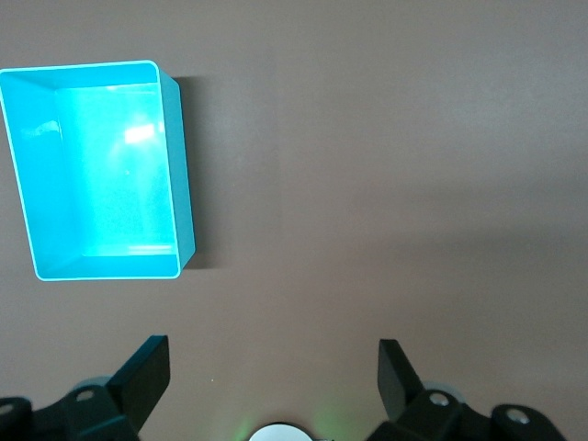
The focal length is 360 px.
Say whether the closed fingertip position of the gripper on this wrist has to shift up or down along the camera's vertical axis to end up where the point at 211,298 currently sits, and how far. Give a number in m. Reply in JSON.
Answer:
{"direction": "down", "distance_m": 0.076}

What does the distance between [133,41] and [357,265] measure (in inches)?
21.02

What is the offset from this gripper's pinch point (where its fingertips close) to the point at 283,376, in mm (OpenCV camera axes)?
(-16, 233, 525)

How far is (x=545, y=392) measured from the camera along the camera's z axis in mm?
665

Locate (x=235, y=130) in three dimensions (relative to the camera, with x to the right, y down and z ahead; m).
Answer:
(-0.104, -0.160, 0.601)

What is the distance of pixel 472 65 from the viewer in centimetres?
56.0

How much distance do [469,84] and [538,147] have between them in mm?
156

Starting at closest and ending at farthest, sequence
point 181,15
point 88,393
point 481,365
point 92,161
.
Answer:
point 88,393 → point 181,15 → point 92,161 → point 481,365

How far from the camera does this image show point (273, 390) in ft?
2.285

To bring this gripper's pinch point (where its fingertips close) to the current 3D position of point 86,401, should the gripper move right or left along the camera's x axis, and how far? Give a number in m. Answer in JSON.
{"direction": "left", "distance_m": 0.051}

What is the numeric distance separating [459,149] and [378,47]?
211 mm

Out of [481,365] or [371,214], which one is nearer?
[371,214]

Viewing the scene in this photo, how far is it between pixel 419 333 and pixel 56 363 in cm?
71.9

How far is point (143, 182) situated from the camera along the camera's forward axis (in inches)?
24.52

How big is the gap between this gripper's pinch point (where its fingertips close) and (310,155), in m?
0.474

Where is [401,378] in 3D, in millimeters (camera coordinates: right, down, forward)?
(35, 51, 119)

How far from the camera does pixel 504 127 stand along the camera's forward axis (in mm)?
576

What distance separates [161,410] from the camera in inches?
28.38

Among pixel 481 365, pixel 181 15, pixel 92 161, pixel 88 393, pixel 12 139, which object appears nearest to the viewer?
pixel 88 393

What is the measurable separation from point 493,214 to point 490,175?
0.067m

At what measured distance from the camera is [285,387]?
0.694 m

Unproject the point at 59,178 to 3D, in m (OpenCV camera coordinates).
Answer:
(-0.409, -0.079, 0.607)

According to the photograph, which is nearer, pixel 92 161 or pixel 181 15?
pixel 181 15

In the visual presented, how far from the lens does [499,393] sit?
26.42 inches

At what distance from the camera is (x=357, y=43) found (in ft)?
1.846

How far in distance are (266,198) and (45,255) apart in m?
0.371

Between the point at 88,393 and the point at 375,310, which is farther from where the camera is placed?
the point at 375,310
